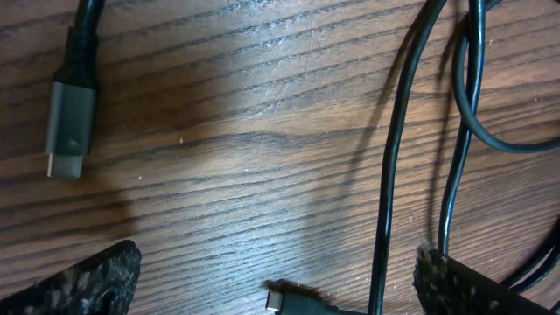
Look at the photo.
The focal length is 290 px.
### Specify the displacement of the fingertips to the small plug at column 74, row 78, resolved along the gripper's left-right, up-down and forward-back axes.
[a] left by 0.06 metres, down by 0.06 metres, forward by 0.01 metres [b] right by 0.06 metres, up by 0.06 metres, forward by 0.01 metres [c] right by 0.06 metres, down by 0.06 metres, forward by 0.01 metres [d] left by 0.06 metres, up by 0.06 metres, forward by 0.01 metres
d

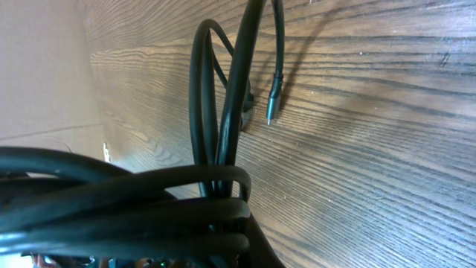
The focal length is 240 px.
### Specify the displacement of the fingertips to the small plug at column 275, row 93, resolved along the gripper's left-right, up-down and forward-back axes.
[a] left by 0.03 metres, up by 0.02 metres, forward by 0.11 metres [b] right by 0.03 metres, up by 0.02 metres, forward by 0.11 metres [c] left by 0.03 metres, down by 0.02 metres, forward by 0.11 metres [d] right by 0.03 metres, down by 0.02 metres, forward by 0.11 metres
b

